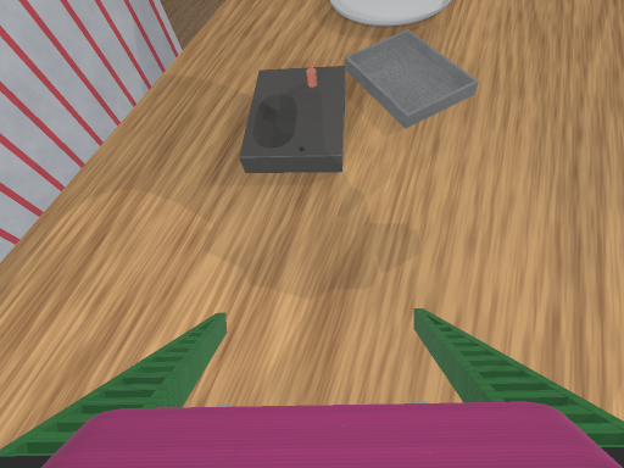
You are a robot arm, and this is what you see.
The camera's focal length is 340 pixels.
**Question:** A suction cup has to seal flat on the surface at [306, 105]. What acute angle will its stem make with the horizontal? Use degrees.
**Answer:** 90

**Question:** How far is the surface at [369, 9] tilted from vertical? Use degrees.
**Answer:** 90

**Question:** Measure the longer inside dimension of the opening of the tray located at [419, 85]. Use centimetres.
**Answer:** 9.0

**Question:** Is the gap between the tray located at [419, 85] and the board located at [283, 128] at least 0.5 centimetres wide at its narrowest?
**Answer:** Yes.

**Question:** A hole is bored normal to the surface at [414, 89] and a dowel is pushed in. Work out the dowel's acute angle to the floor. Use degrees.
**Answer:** 90

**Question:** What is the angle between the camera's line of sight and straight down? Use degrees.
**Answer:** 30

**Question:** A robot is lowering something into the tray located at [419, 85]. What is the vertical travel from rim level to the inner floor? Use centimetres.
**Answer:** 1.0

